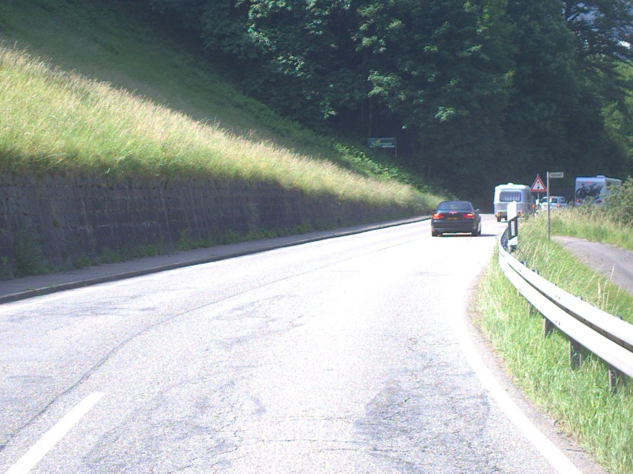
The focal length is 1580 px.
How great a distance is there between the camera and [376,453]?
9487mm

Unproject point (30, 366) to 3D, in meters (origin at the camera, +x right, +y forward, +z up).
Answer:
(-2.62, 14.45, -1.18)

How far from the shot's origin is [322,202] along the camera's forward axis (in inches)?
2602

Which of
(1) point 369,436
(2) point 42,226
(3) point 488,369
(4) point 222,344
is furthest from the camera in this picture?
(2) point 42,226

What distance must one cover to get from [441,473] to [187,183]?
35.0m

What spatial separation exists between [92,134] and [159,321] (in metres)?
17.6

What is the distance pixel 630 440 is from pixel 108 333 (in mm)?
9669

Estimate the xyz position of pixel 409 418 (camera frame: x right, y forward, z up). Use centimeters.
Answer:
(65, 1097, -125)

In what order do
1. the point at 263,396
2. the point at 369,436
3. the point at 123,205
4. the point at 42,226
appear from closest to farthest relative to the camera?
the point at 369,436 < the point at 263,396 < the point at 42,226 < the point at 123,205

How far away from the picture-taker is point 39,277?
94.2ft

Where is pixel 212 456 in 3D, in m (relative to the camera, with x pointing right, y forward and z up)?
(-0.62, 9.50, -1.31)

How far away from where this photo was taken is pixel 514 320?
16.6 metres

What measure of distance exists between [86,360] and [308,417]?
176 inches

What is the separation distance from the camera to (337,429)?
1045 centimetres

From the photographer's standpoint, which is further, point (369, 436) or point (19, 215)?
point (19, 215)

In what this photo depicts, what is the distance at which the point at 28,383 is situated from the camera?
13.1 meters

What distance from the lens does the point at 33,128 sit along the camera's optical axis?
31940 millimetres

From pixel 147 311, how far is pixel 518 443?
37.7ft

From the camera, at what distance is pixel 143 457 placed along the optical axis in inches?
370

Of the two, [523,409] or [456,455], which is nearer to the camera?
[456,455]

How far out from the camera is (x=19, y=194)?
29.8m

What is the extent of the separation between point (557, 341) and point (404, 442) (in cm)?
377
